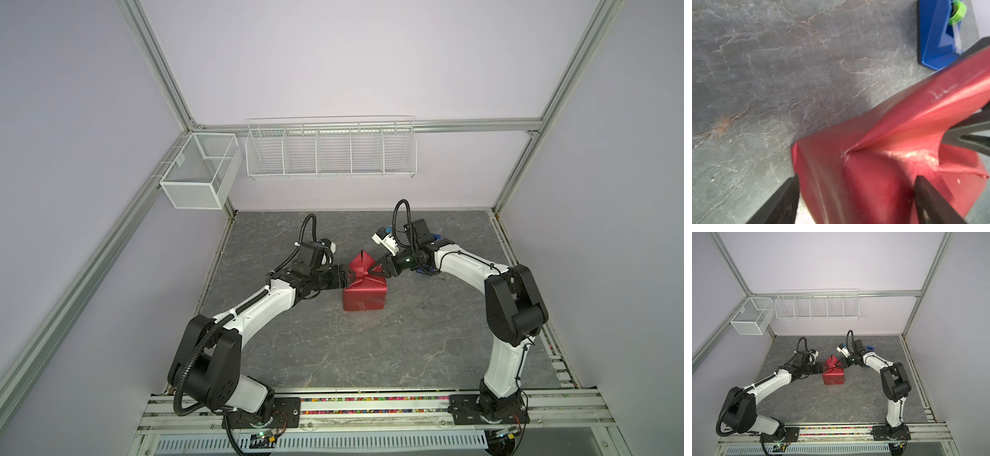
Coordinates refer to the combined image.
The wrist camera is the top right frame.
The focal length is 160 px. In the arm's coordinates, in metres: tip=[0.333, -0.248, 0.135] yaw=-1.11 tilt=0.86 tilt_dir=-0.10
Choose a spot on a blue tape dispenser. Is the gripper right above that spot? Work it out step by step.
Blue tape dispenser: pixel (937, 34)
Going straight down, the gripper lands at: (851, 188)
Gap right in the image ≈ 0.235 m
Gap up in the image ≈ 0.205 m
Image right, in the arm's axes = (cos(yaw), sin(yaw)) = (cos(-1.11), sin(-1.11)) = (0.445, -0.896)
Image up, in the arm's axes = (-sin(yaw), cos(yaw)) = (0.896, 0.445)
Move = gap right × image right + gap up × image up = 0.235 × (0.445, -0.896) + 0.205 × (0.896, 0.445) = (0.288, -0.119) m
Target = tip + move = (0.333, -0.248) + (0.288, -0.119) = (0.621, -0.367) m
Distance to move = √(0.288² + (-0.119)²) = 0.312 m
Lined up (within 0.02 m)? 0.312 ≥ 0.02, so no
